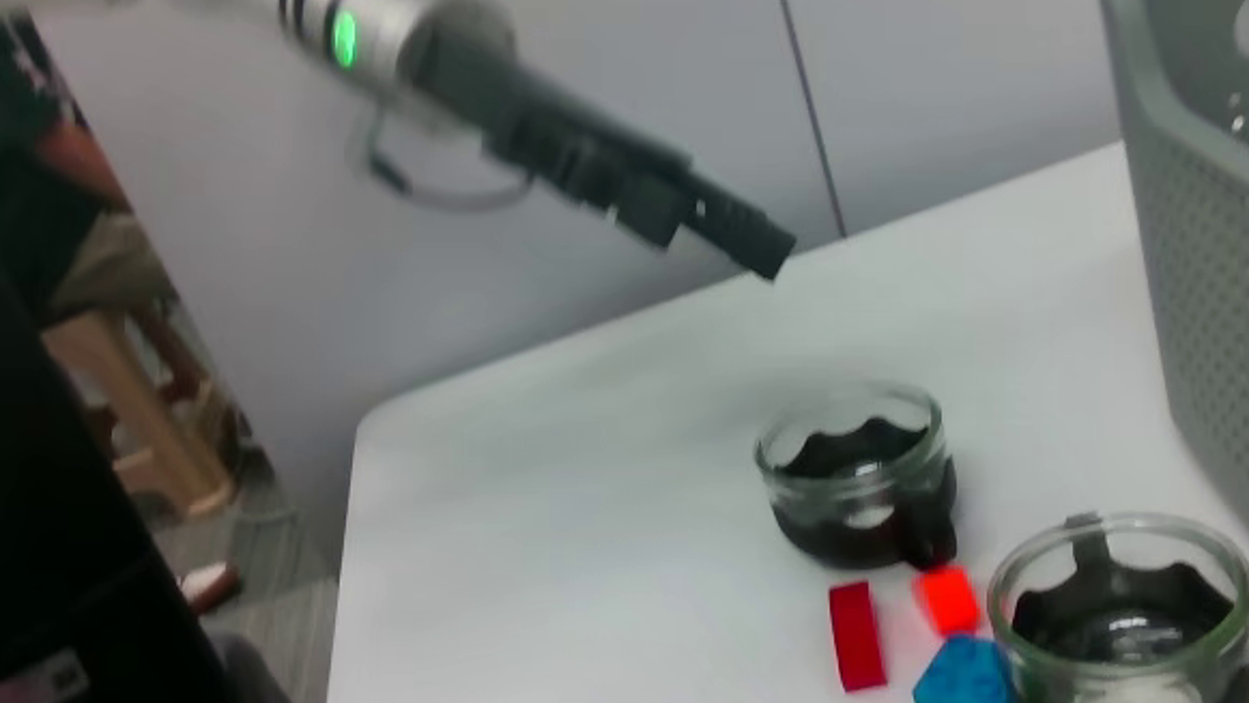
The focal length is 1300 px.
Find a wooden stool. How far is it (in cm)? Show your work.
Pixel: (175, 465)
Edge pixels: (100, 310), (211, 509)
Span in pixels = sqrt((211 - 100)**2 + (509 - 310)**2) = 228 px
True span ~ 35.1 cm
Depth = focal length * true span / span in pixels = 1300 * 35.1 / 228 = 200.1 cm
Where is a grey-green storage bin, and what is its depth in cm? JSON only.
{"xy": [1243, 117], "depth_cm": 51.3}
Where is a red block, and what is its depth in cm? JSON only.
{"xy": [852, 607], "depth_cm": 47.7}
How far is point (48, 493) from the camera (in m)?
0.647
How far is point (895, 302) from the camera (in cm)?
70.4
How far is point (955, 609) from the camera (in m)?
0.464
